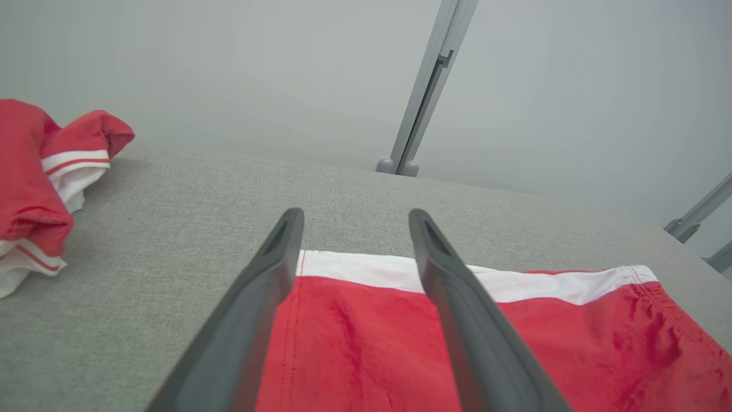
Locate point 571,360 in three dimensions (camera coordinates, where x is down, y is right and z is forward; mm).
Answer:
(106, 134, 176)

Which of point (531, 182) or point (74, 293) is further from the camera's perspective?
point (531, 182)

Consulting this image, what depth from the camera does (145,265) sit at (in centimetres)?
19.6

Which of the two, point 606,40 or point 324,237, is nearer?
point 324,237

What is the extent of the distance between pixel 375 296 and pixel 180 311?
5.07 inches

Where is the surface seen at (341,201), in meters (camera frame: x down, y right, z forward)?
(0.004, -0.027, 0.312)

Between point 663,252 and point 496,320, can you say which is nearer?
point 496,320

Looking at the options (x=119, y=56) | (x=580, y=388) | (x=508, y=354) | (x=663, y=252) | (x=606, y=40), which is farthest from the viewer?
(x=606, y=40)

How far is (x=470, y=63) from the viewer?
576 millimetres

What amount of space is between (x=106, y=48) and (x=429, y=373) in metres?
0.72

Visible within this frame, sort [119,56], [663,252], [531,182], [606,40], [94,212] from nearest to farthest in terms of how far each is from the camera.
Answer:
1. [94,212]
2. [663,252]
3. [119,56]
4. [606,40]
5. [531,182]

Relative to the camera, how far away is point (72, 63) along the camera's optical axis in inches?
19.59

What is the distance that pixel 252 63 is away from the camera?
1.742 ft

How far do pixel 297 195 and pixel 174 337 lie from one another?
0.17 m

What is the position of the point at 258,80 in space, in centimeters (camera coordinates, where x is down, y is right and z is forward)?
(-23.4, -21.3, 55.2)

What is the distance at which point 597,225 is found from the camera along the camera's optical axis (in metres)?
0.41

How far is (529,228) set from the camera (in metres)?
0.35

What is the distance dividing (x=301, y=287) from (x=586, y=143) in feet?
2.72

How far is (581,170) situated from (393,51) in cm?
62.6

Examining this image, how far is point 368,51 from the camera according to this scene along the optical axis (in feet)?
1.76

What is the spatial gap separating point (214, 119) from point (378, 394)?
619 millimetres

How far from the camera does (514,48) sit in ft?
1.85

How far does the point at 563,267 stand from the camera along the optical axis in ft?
0.98
